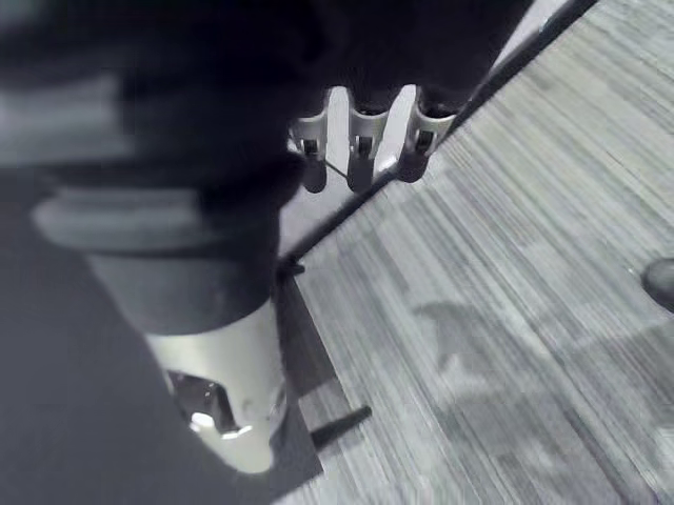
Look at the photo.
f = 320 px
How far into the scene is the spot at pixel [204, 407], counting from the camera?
The depth of the spot at pixel [204, 407] is 72 millimetres.

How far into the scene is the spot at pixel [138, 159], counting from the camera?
The depth of the spot at pixel [138, 159] is 39 millimetres.

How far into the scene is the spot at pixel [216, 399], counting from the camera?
The depth of the spot at pixel [216, 399] is 72 millimetres.

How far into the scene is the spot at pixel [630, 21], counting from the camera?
The depth of the spot at pixel [630, 21] is 518 millimetres.

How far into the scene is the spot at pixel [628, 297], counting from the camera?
The depth of the spot at pixel [628, 297] is 472 millimetres.

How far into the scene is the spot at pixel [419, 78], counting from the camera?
The depth of the spot at pixel [419, 78] is 72 millimetres.

